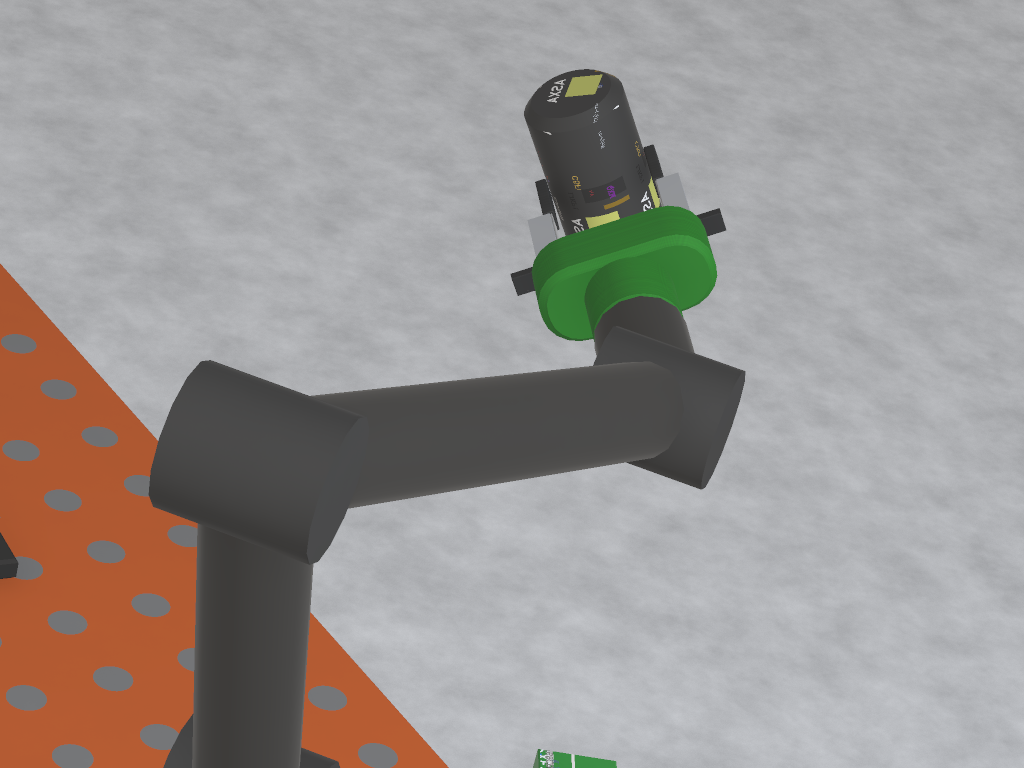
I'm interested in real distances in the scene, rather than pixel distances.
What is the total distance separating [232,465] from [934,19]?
3.532 m

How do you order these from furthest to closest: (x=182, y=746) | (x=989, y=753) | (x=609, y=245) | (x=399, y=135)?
(x=399, y=135) → (x=989, y=753) → (x=609, y=245) → (x=182, y=746)

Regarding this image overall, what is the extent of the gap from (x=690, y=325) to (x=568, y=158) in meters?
1.980

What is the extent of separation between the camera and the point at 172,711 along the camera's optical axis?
79.25 inches

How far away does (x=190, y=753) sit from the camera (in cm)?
174.5

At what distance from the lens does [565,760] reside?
5.809 feet

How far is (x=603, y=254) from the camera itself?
201.5 centimetres

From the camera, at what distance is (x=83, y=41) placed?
14.240 feet

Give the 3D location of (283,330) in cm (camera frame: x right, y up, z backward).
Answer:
(-24.9, 5.8, -386.4)

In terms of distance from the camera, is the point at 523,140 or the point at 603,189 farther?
the point at 523,140

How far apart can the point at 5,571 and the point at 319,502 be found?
1.994ft

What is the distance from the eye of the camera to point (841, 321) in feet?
13.602

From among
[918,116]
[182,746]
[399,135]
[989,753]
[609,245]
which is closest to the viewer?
[182,746]

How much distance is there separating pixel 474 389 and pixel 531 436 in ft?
0.147

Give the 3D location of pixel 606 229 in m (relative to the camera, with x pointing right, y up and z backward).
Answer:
(0.054, 0.088, -2.033)

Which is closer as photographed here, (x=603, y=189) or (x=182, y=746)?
(x=182, y=746)

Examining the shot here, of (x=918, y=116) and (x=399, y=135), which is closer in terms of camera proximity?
(x=399, y=135)

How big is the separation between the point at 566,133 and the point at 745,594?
5.227 feet

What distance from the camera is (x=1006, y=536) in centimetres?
381.9

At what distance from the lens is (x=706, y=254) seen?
201.9cm

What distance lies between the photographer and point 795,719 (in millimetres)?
3451

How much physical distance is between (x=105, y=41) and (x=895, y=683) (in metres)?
1.397

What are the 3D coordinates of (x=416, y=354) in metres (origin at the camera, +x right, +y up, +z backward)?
(-0.104, 0.032, -3.881)
